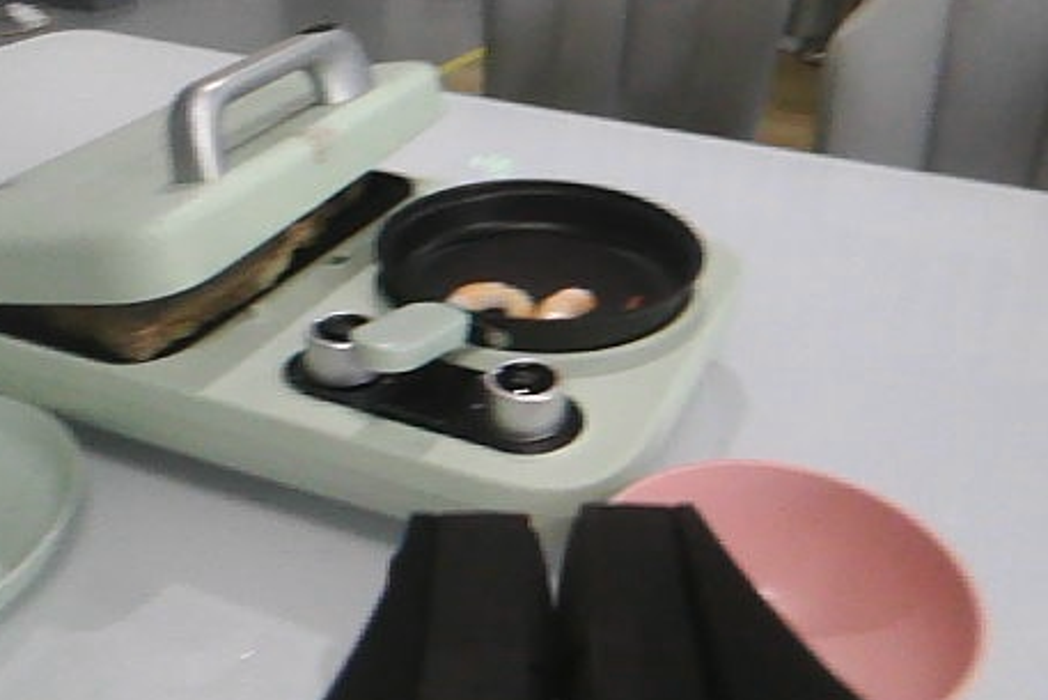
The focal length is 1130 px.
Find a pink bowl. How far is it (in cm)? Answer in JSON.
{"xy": [863, 581], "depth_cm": 42.4}
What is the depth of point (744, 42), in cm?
169.7
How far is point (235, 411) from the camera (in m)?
0.46
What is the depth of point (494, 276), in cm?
57.2
